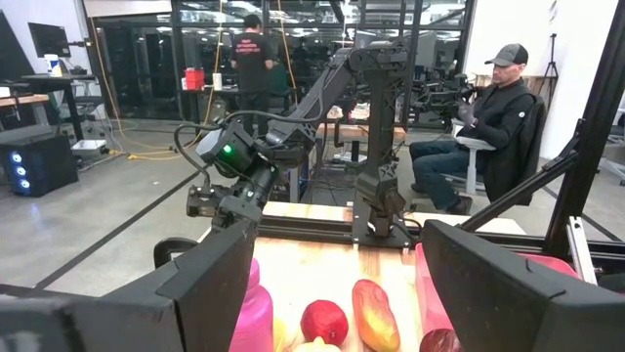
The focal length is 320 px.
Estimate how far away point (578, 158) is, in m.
0.575
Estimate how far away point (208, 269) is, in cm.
7.0
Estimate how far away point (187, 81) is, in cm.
405.6
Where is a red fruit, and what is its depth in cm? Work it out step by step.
Pixel: (324, 324)
Edge pixels: (302, 319), (347, 325)
Span in pixels = √((347 - 302)² + (325 - 319)²) = 45 px
Real span ≈ 6.3 cm
Depth = focal length · real span / span in pixels = 320 · 6.3 / 45 = 44.8 cm
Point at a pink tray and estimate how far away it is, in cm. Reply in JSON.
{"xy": [435, 321], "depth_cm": 46.6}
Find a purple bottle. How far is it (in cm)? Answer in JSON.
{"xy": [255, 313], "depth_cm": 35.0}
